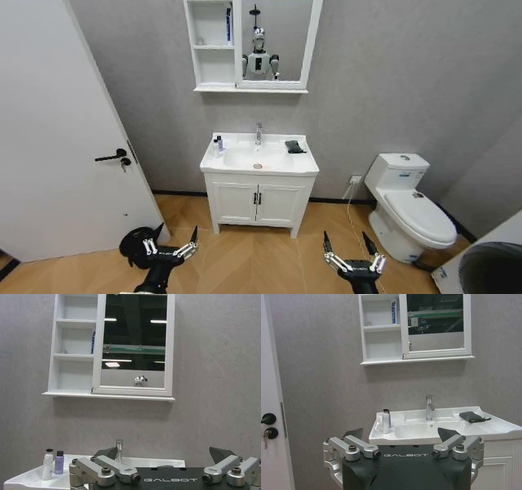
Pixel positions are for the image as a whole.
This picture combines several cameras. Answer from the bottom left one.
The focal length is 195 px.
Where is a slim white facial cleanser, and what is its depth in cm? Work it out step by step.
Location: (47, 464)
Opposite edges: (46, 479), (49, 448)
Size in the image = √((49 - 46)² + (479 - 448)²) = 31 px
Physical size ≈ 15.0 cm
Distance = focal length · physical size / size in the image = 195 · 15.0 / 31 = 94.4 cm
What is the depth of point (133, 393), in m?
1.127
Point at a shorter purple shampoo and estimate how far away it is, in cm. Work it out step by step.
Location: (60, 461)
Opposite edges: (58, 474), (60, 450)
Size in the image = √((60 - 58)² + (474 - 450)²) = 24 px
Physical size ≈ 12.0 cm
Distance = focal length · physical size / size in the image = 195 · 12.0 / 24 = 97.5 cm
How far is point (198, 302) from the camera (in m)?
1.233
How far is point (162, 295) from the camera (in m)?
1.163
